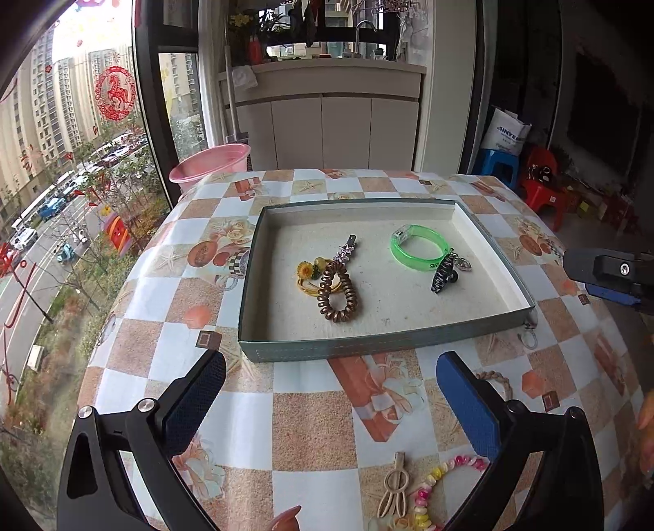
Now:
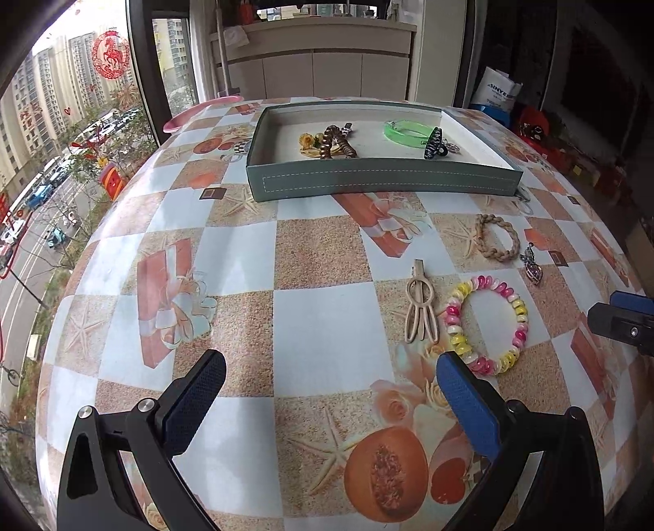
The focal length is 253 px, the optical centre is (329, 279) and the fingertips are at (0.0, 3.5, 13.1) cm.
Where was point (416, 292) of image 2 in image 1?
[393, 480]
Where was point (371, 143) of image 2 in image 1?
[375, 267]
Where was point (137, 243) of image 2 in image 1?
[142, 390]
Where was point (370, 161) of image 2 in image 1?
[369, 339]
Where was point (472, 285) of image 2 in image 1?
[447, 467]
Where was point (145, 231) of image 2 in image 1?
[147, 376]
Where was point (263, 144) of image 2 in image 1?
[258, 287]
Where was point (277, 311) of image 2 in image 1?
[275, 489]
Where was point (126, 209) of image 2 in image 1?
[125, 336]
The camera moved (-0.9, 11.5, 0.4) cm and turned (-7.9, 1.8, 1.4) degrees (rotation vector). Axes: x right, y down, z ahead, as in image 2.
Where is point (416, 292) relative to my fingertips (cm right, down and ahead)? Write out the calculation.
Match in image 1: (393, 480)
Lens distortion: too large to triangulate
Estimated depth ≈ 15.1 cm
Right of the camera ≈ 5.4 cm
Down from the camera ≈ 0.8 cm
From the fingertips = (right, down, depth) − fingertips = (5.4, 0.8, 15.1) − (0.0, 3.5, 13.1) = (5.4, -2.7, 2.0) cm
Would the fingertips close on that exact spot? no
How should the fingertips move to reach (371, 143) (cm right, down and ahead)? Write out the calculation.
Match in image 1: (375, 267)
Lens distortion: too large to triangulate
Estimated depth ≈ 27.5 cm
Right of the camera ≈ 5.1 cm
Down from the camera ≈ -16.6 cm
From the fingertips = (right, down, depth) − fingertips = (5.1, -16.6, 27.5) − (0.0, 3.5, 13.1) = (5.1, -20.1, 14.4) cm
Would the fingertips close on that exact spot? no
